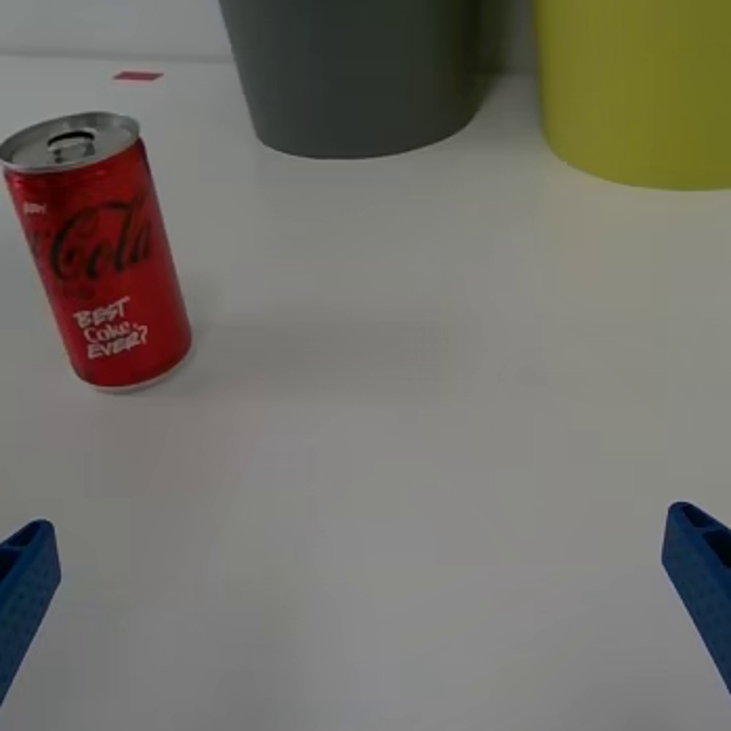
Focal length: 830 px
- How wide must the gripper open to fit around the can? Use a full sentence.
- To grasp the can, the gripper must open about 4.8 cm.
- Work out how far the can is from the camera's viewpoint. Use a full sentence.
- The camera is separated from the can by 29.3 cm.
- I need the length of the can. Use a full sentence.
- The estimate for the length of the can is 10.9 cm.
